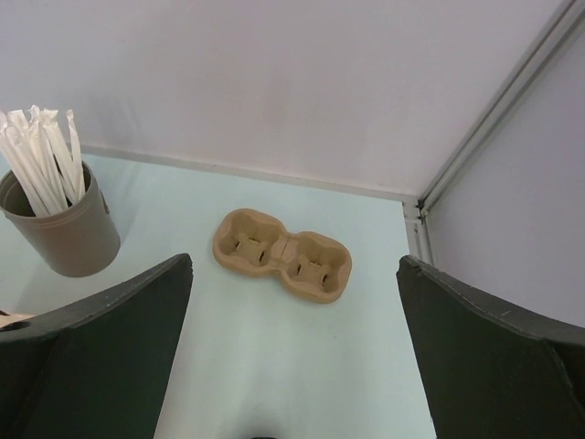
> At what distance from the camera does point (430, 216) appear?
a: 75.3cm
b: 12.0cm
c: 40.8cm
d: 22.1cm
a
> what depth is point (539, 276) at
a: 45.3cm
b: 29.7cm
a
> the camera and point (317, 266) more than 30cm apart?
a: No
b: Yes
b
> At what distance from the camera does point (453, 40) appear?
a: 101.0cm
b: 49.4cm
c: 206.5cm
b
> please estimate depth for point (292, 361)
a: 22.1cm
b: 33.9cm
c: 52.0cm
c
